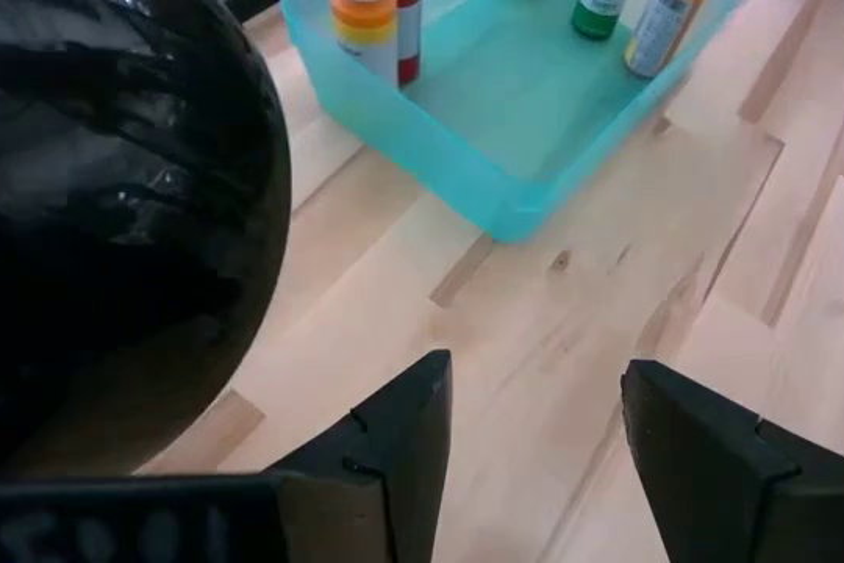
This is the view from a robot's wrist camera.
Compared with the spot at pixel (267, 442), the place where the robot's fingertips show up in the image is higher.
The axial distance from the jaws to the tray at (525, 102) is 0.280m.
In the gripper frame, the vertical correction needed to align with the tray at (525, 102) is 0.056m up.
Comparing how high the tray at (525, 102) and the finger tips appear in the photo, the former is higher.
